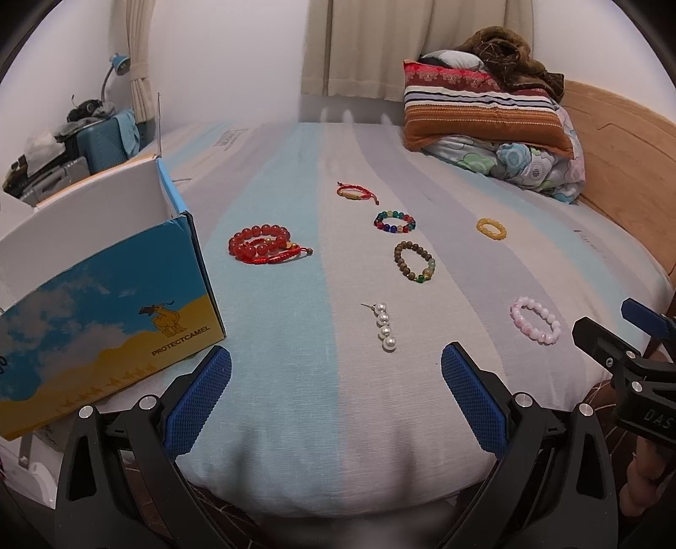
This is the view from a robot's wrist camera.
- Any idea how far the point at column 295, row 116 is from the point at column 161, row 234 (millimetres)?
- The distance is about 1271 mm.
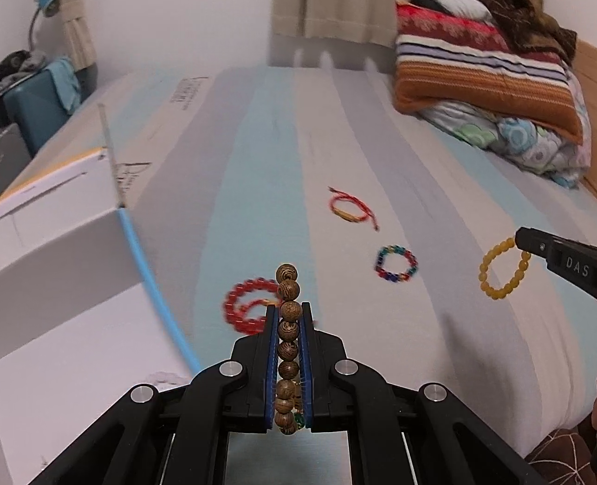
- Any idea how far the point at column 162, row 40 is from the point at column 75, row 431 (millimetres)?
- The distance is about 1323 mm.
